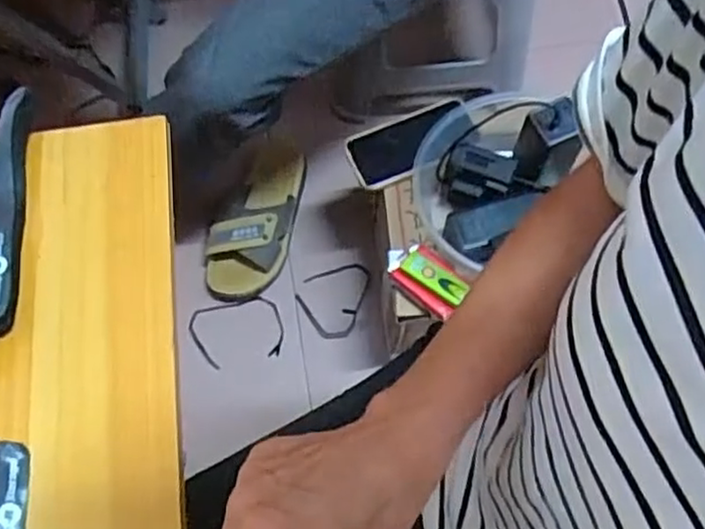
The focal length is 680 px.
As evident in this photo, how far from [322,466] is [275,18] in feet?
1.881

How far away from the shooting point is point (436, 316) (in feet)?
2.549

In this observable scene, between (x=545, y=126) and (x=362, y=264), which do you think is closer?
(x=545, y=126)

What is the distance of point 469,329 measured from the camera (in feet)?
1.115

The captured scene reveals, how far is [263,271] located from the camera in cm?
98.4

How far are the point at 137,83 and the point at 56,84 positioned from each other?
23.5 centimetres

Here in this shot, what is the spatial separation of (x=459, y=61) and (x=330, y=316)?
16.99 inches

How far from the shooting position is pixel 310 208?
1.035 meters

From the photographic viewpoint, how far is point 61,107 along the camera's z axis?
1.042 meters

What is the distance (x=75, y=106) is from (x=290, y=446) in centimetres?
90.6

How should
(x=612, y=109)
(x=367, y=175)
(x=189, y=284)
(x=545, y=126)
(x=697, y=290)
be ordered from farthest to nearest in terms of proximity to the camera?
(x=189, y=284), (x=367, y=175), (x=545, y=126), (x=612, y=109), (x=697, y=290)

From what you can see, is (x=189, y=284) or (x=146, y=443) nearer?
(x=146, y=443)

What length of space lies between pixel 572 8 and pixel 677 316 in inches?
38.62

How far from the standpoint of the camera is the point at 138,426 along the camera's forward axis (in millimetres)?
411

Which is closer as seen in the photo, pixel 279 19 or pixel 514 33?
pixel 279 19

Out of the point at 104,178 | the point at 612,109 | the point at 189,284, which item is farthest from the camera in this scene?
the point at 189,284

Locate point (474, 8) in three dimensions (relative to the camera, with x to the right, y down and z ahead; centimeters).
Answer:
(16.5, -35.1, 96.4)

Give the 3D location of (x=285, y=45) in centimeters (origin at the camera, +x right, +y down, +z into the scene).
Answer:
(-7.2, -23.3, 73.1)

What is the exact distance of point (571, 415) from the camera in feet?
0.919

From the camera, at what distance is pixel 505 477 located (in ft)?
1.136

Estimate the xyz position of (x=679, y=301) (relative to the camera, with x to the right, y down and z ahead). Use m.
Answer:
(0.102, 0.012, 0.221)

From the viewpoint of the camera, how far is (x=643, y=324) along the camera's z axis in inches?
9.31

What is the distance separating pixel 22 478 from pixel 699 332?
37.4 cm
